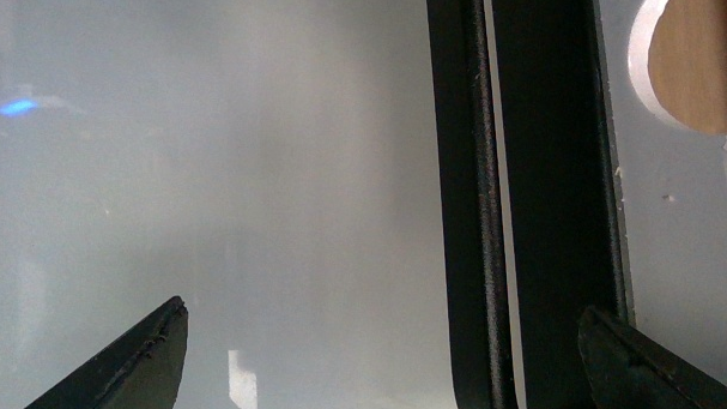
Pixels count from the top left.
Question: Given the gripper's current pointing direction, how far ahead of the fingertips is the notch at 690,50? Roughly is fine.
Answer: 15 centimetres

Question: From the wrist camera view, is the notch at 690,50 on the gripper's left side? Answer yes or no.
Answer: no

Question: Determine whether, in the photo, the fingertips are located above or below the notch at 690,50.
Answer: below

